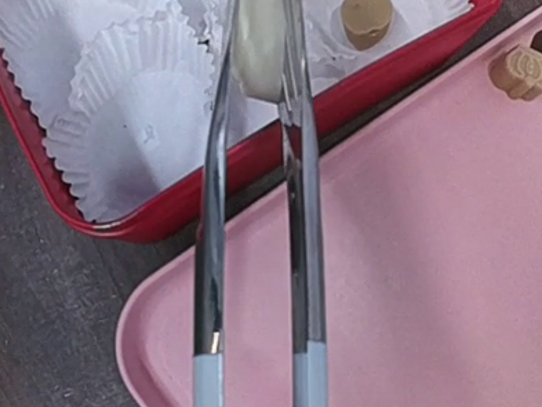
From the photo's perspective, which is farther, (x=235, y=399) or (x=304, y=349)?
(x=235, y=399)

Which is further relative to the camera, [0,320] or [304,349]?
[0,320]

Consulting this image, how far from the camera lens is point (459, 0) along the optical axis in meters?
0.18

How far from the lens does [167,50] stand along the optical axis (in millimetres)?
183

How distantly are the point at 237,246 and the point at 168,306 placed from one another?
37 mm

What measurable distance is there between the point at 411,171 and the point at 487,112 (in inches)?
1.96

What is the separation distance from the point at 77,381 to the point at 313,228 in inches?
5.81

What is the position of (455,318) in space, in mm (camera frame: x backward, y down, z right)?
(-187, 48, 80)

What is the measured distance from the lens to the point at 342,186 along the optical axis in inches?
7.51

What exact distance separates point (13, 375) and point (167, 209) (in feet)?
0.39

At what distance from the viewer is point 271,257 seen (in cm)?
18.6

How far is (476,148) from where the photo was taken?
19.6 cm

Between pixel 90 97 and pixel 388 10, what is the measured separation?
0.418 ft

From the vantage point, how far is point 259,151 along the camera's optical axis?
14.9cm

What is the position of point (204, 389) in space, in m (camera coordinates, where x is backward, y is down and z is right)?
(-0.078, 0.033, -0.012)

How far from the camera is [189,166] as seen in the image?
18.5 centimetres

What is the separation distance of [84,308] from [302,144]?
0.13 m

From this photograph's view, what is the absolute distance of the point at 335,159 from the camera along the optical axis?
188 millimetres

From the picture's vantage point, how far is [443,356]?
185mm

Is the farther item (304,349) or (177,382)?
(177,382)

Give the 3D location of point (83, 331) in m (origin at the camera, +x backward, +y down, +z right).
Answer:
(-0.182, 0.054, -0.079)
